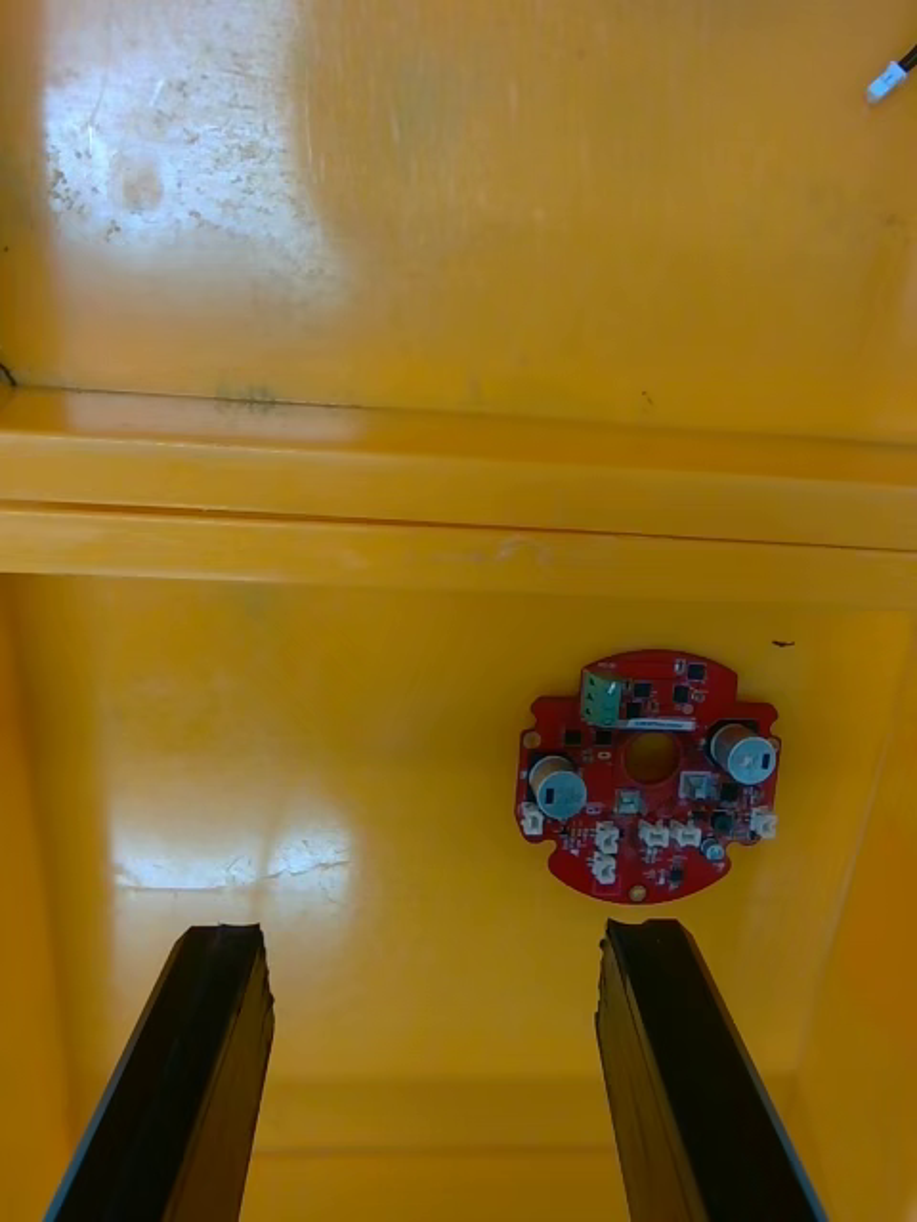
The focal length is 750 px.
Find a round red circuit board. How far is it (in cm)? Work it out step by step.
Location: (631, 783)
Edge pixels: (518, 768), (775, 785)
Size in the image = √((775 - 518)² + (785 - 768)²) = 258 px
Actual size ≈ 9.1 cm
Depth = focal length · actual size / size in the image = 750 · 9.1 / 258 = 26.5 cm
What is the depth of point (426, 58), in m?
0.20
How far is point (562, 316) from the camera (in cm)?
21.8
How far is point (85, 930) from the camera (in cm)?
27.6
